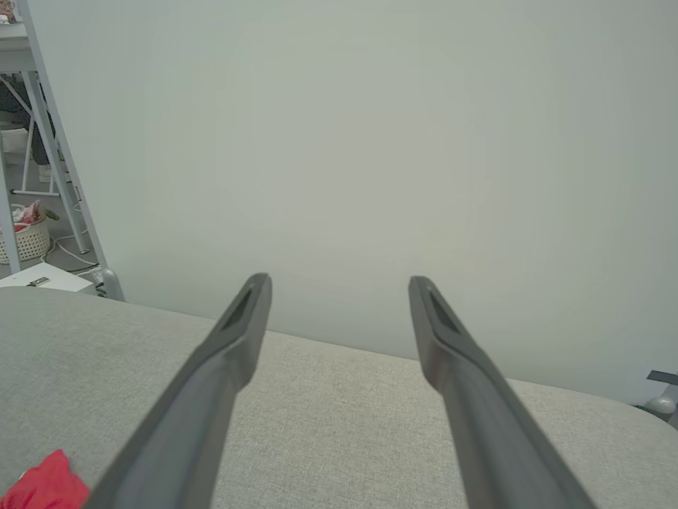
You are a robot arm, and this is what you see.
Between the point at 292,157 and the point at 647,348, how far is it? (Unit: centimetres) No need to be exact.

64 cm

How far off is the point at 637,483 from whoever took this picture? (Unit: centimetres) No need to be exact.

33 cm

What is the depth value of the point at 647,348? (Unit: centimetres) No need to be exact.

54 cm

100 cm: is the point at 246,30 farther than that from the camera? True or false?

false

